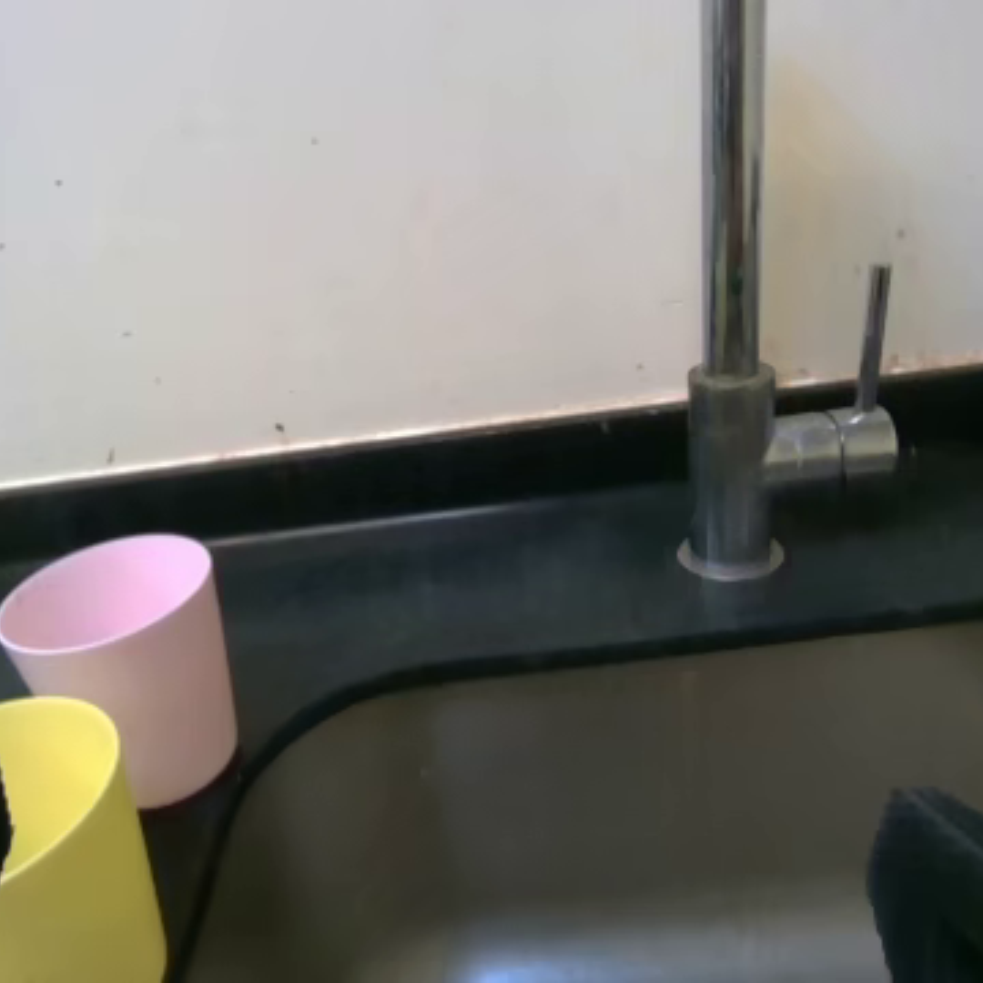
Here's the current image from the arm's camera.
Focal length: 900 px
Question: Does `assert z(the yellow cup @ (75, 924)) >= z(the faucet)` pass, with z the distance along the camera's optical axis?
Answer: No.

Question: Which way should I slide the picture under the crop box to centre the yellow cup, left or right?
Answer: Right.

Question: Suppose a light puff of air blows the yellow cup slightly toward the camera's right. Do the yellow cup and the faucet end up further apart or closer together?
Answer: Closer together.

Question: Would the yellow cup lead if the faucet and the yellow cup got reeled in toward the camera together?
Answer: Yes.

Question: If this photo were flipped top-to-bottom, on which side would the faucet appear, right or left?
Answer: Right.

